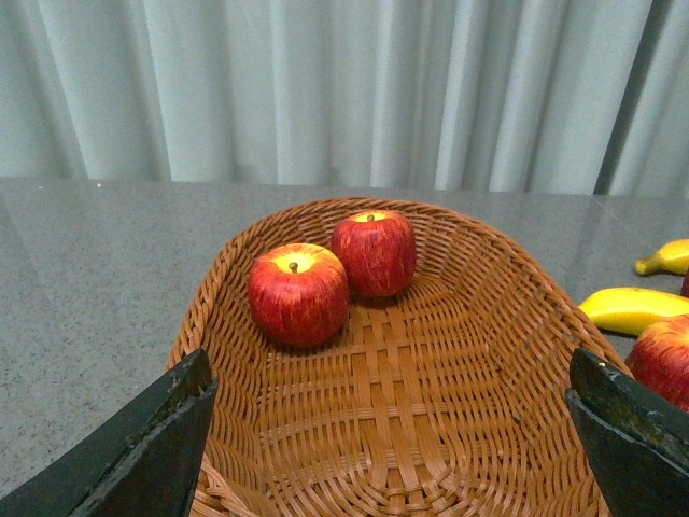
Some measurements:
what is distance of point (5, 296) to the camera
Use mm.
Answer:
387 millimetres
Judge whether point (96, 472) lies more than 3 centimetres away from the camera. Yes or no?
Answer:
Yes
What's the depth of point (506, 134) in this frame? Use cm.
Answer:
61.4 centimetres
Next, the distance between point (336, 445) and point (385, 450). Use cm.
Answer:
2.8 centimetres
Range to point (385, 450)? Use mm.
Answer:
240 millimetres
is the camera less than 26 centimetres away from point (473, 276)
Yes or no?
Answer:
No
